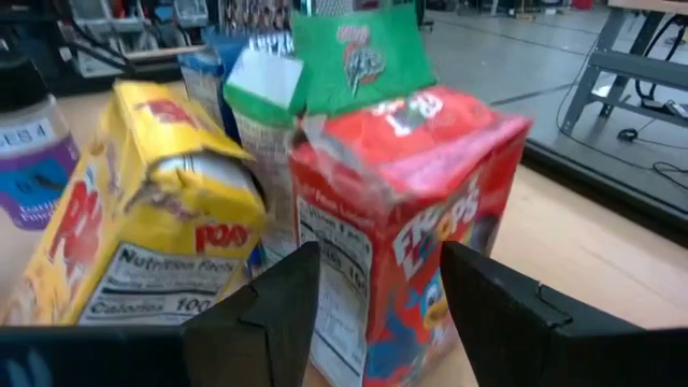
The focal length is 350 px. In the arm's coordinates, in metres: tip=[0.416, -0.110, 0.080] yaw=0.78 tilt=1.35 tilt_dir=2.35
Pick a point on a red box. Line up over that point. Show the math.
Red box: pixel (414, 204)
Where the gripper would land: (379, 254)
Error right in the image ≈ 0.005 m
Error up in the image ≈ -0.013 m (as if seen from straight overhead; perspective puts the point's pixel above the landing spot)
Image right, in the arm's axes = (cos(yaw), sin(yaw)) = (cos(0.78), sin(0.78)) = (0.711, 0.703)
Image up, in the arm's axes = (-sin(yaw), cos(yaw)) = (-0.703, 0.711)
Move = error right · image right + error up · image up = 0.005 · (0.711, 0.703) + (-0.013) · (-0.703, 0.711) = (0.013, -0.006) m
Target = tip + move = (0.416, -0.110) + (0.013, -0.006) = (0.429, -0.116) m
Length of the move = √(0.013² + (-0.006)²) = 0.014 m
Lined up before moving (within 0.02 m)? 0.014 < 0.02, so yes
